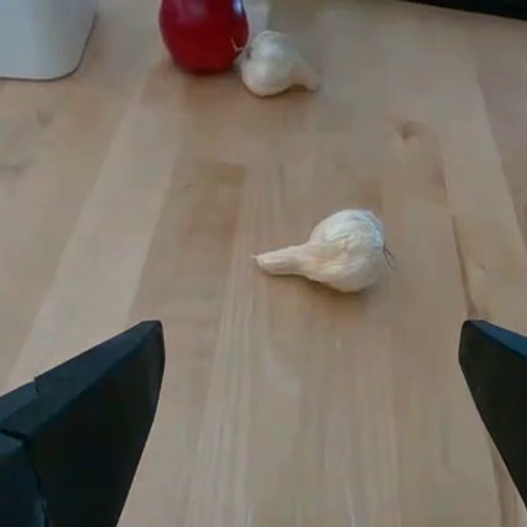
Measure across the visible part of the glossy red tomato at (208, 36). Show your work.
Physical size ~ 6.5 cm
Endpoints: (163, 36), (248, 36)
Size in the image = 248 - 163 = 85 px
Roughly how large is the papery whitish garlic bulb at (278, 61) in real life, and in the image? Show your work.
Physical size ~ 4.8 cm
Endpoints: (240, 67), (302, 58)
Size in the image = sqrt((302 - 240)**2 + (67 - 58)**2) = 63 px
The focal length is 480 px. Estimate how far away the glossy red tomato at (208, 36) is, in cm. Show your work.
Distance = focal length * physical size / size in the image = 480 * 6.5 / 85 = 36.7 cm
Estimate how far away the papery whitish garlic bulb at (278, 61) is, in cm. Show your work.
Distance = focal length * physical size / size in the image = 480 * 4.8 / 63 = 36.6 cm
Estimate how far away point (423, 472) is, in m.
0.219
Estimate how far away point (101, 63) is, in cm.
37.8
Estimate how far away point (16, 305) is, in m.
0.247
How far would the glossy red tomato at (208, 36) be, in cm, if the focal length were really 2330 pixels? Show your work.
Distance = focal length * physical size / size in the image = 2330 * 6.5 / 85 = 178.2 cm
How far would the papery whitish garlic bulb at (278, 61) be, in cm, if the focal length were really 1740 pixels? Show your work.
Distance = focal length * physical size / size in the image = 1740 * 4.8 / 63 = 132.6 cm
